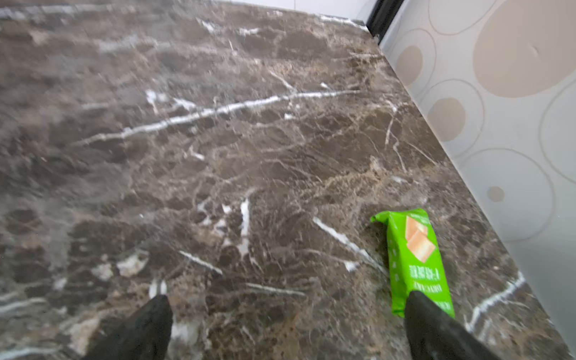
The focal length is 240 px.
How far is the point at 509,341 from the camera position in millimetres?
180

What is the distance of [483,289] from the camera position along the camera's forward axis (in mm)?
195

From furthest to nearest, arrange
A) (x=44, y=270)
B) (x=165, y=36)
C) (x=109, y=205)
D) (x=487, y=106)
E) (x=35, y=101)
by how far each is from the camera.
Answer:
(x=487, y=106) → (x=165, y=36) → (x=35, y=101) → (x=109, y=205) → (x=44, y=270)

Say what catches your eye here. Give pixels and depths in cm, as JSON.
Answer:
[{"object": "green snack packet", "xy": [414, 260], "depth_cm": 16.7}]

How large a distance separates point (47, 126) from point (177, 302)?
0.16 metres

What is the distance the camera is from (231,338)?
141 mm

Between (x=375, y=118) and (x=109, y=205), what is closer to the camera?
(x=109, y=205)

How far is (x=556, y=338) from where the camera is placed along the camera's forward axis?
0.625 ft

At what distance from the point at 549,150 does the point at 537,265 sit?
11.0 cm

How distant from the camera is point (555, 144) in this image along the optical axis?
0.753 ft

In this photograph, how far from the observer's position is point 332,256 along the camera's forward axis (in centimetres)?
17.9

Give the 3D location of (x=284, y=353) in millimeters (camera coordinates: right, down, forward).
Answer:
(-2, 94, 144)

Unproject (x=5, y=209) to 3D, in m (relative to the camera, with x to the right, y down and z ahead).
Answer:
(-0.170, 0.016, 0.144)

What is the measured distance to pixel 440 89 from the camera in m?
0.33

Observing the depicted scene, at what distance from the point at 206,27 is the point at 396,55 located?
31.1 centimetres

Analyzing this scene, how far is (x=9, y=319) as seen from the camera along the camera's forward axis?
0.12 m

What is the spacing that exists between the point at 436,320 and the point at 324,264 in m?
0.10

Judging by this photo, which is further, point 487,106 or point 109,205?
point 487,106
